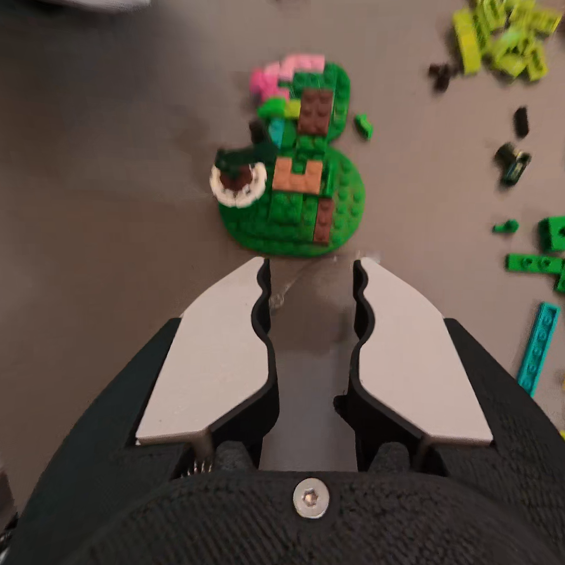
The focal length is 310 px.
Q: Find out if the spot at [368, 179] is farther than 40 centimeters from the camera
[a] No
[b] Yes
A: [a] No
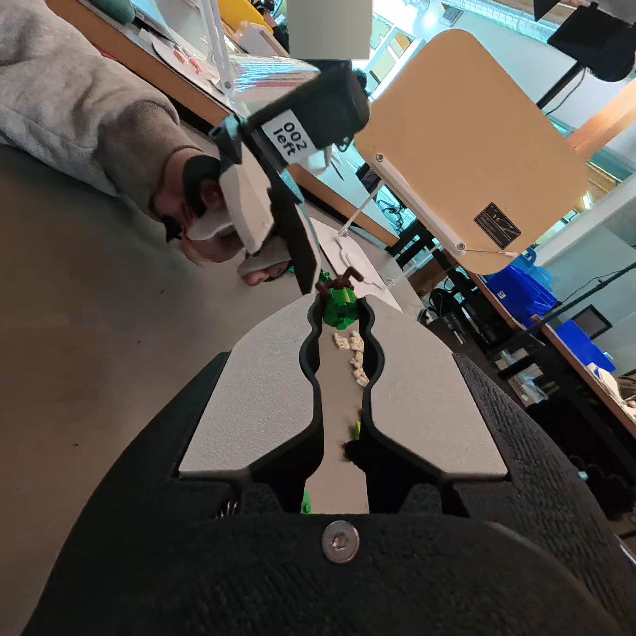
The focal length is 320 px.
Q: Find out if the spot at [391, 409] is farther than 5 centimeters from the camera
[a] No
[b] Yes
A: [b] Yes
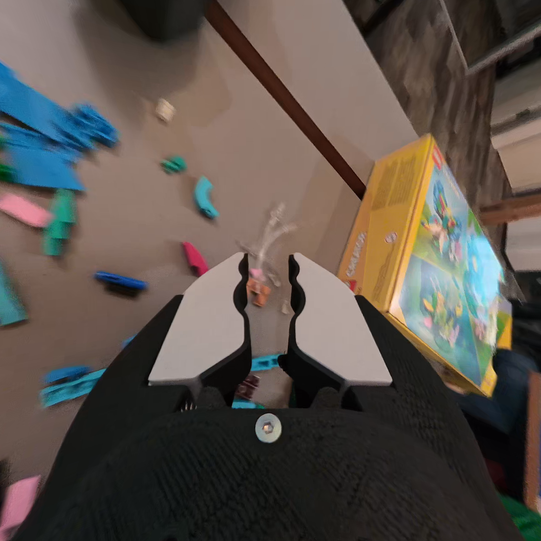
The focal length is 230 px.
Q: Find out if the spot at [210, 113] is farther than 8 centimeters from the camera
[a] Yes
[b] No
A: [a] Yes
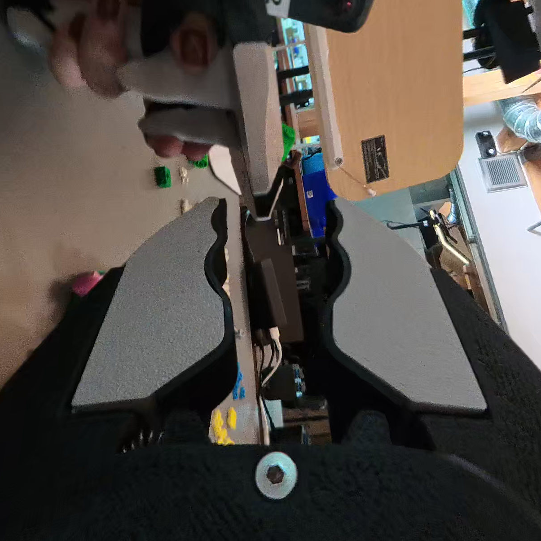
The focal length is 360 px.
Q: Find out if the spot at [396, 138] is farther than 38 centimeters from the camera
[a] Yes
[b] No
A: [a] Yes
